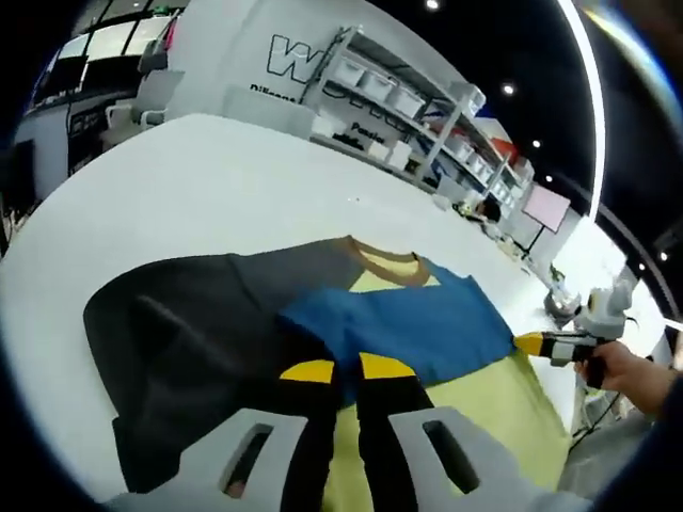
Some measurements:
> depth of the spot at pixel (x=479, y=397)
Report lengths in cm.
15.5 centimeters
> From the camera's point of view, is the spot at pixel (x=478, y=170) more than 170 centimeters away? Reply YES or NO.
YES
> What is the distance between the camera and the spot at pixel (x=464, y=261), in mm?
472 millimeters
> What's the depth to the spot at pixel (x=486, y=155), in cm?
306.4 centimeters
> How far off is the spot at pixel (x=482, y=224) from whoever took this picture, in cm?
130.7 centimeters
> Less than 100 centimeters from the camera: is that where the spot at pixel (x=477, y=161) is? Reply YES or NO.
NO
